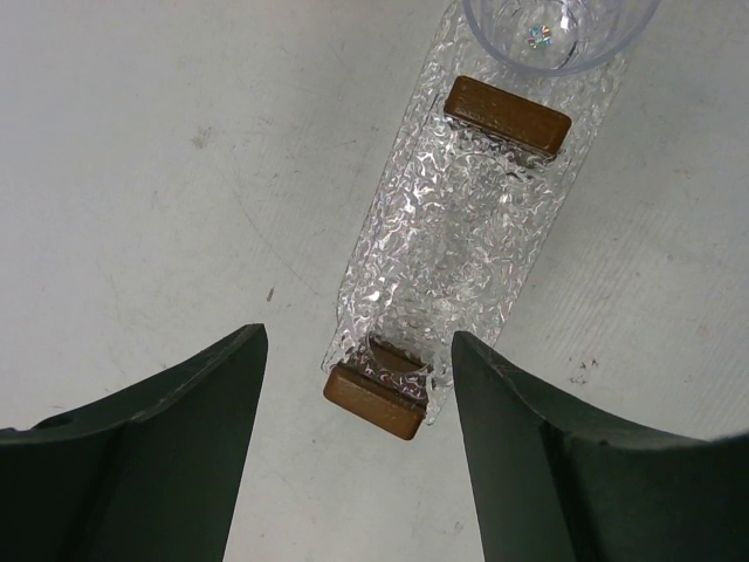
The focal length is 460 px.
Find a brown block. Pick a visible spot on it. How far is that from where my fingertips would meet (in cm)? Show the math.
Where the fingertips would meet: pixel (356, 339), depth ≈ 14.9 cm
Brown block: pixel (503, 114), depth ≈ 21.8 cm
Ahead = object depth - fingertip depth = 21.8 - 14.9 = 6.9 cm
Right of the fingertips ≈ 6.8 cm
Down from the fingertips ≈ -9.9 cm
Distance = √(ahead² + right² + down²) = √(6.9² + 6.8² + (-9.9)²) = 13.9 cm
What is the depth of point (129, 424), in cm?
7.2
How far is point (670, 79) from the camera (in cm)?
26.9
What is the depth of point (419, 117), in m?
0.31
